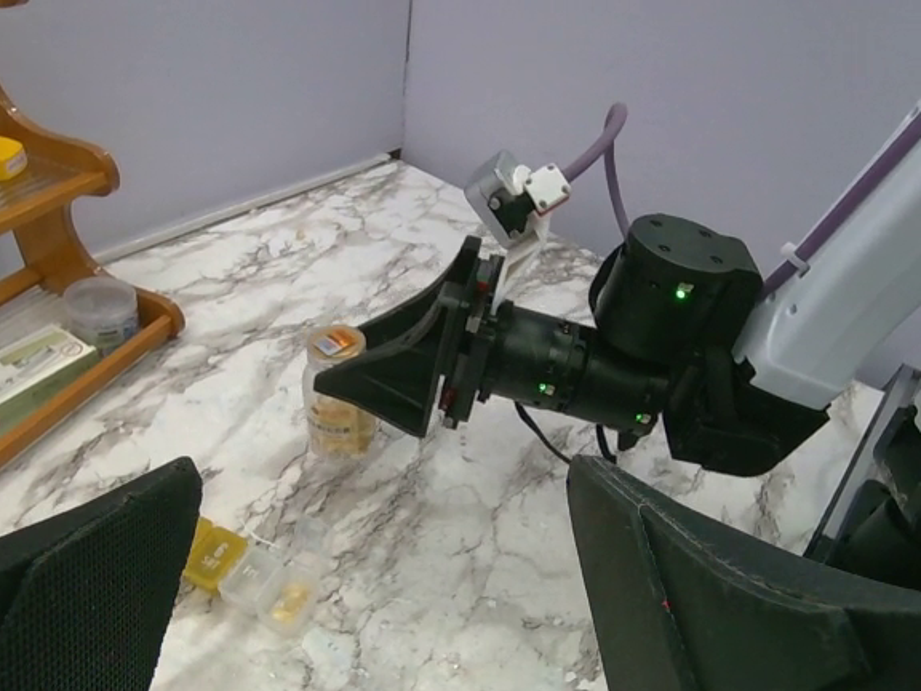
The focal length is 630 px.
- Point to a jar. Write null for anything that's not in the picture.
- (331,405)
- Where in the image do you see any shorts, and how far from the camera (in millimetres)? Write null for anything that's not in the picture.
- null
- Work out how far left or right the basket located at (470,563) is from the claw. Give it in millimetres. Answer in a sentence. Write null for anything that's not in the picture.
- null
